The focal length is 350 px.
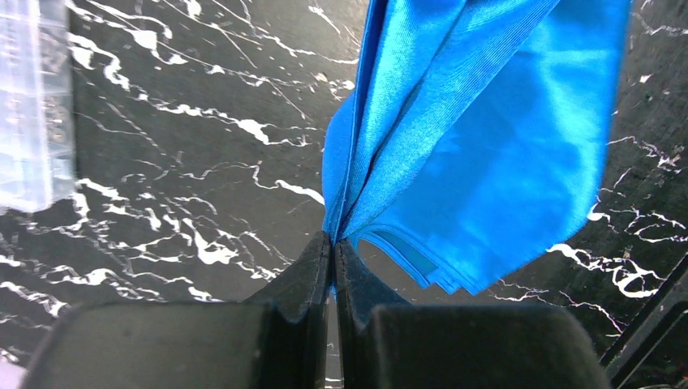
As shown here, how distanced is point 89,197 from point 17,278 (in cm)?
15.2

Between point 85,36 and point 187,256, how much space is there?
0.204 metres

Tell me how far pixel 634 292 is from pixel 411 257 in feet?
0.587

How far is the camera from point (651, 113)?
0.236 metres

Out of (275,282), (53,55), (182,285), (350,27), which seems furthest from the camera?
(182,285)

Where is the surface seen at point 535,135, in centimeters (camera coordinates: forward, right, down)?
(24.2, 13.7, -4.3)

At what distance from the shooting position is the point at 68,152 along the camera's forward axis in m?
0.309

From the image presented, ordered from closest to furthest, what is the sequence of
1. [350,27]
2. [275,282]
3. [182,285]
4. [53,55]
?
[275,282]
[350,27]
[53,55]
[182,285]

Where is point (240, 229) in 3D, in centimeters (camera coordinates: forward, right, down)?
(31.5, -8.7, 2.9)

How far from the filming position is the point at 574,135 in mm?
238

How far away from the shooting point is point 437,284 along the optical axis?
0.966 ft

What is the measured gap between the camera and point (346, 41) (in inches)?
9.92

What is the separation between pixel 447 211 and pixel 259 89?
174mm

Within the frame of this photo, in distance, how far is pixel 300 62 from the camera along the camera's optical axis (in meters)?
0.262

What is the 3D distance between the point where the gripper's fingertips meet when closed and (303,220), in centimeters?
15.5

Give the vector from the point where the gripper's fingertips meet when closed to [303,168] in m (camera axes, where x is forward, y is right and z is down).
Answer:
(0.138, -0.025, -0.041)

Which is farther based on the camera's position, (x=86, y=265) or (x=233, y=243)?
(x=86, y=265)

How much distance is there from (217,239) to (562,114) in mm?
293

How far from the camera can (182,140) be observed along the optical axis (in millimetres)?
297

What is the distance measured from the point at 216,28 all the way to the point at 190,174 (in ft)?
0.398

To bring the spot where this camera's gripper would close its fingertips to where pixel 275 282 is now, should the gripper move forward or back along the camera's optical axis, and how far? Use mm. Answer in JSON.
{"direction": "back", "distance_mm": 56}

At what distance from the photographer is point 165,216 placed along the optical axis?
0.323 m

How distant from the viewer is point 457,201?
10.46 inches

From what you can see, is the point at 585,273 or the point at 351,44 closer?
the point at 351,44

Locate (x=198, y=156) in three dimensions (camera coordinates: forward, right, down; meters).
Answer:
(0.299, -0.119, -0.036)

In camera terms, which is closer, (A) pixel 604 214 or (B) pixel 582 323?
(A) pixel 604 214

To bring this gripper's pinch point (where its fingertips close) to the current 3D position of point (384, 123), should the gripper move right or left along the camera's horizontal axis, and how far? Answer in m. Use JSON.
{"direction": "right", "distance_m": 0.021}
